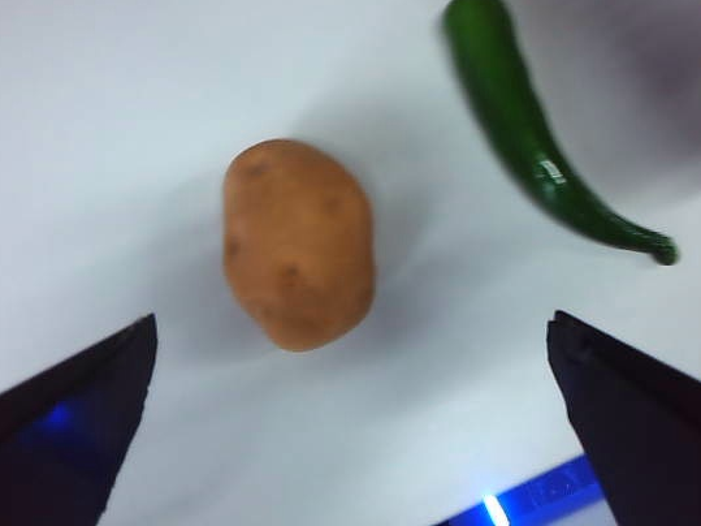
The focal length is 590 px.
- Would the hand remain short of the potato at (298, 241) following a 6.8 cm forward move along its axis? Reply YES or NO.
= YES.
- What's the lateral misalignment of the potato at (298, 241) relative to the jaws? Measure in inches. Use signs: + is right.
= -0.8
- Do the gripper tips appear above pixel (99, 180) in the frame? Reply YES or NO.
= NO.
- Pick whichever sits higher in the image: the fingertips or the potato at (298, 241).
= The potato at (298, 241).
